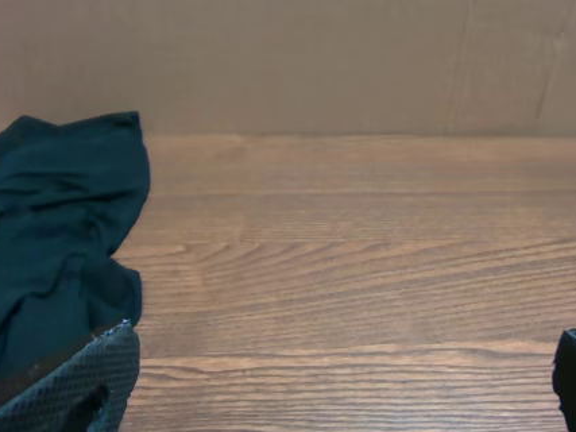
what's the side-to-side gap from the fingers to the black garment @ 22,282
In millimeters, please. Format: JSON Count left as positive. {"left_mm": 225}
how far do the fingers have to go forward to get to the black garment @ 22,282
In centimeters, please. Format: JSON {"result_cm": 16.9}
